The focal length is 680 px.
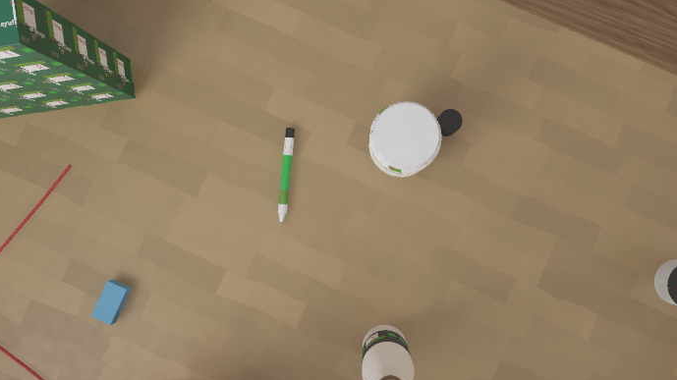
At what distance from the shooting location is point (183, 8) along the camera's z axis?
0.936 m

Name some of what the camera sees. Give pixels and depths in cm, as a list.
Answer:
- marker (286, 173): 91.3 cm
- jar (404, 138): 78.0 cm

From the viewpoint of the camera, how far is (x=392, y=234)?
0.917 m

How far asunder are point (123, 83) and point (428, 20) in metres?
0.414

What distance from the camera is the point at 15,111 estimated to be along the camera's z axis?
2.983ft

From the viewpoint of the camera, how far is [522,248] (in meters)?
0.909

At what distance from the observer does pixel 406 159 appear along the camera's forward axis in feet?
2.558

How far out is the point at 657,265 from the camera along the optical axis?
90.2cm

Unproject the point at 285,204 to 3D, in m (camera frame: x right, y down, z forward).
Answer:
(-0.071, 0.020, 0.913)

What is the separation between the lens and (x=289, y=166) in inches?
36.00

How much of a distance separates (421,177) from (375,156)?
0.136 metres

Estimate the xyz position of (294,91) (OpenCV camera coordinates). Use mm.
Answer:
(-60, -134, 927)

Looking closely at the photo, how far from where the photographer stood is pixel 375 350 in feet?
2.540

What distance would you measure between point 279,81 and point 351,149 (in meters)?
0.135
